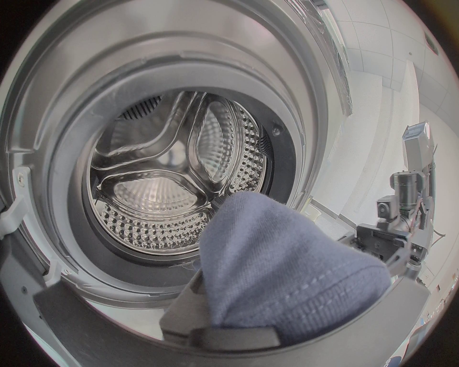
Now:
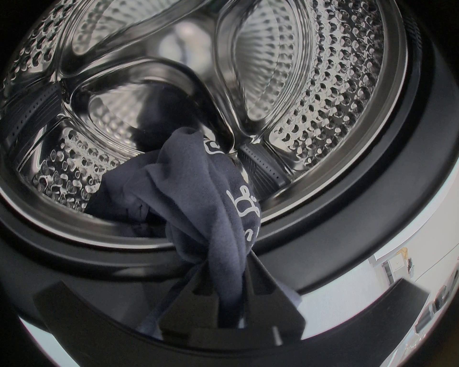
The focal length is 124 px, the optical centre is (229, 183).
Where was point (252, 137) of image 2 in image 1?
[218, 192]
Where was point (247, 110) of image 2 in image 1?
[210, 178]
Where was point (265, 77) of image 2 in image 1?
[217, 157]
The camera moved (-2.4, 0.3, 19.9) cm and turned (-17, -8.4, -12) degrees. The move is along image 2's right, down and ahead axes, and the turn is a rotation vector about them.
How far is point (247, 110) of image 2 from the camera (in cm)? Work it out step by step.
Match in image 1: (210, 178)
Lens distortion: too large to triangulate
Depth by eye: about 25.7 cm
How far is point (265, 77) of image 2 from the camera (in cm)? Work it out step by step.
Match in image 1: (217, 157)
Lens distortion: too large to triangulate
Depth by eye: about 20.9 cm
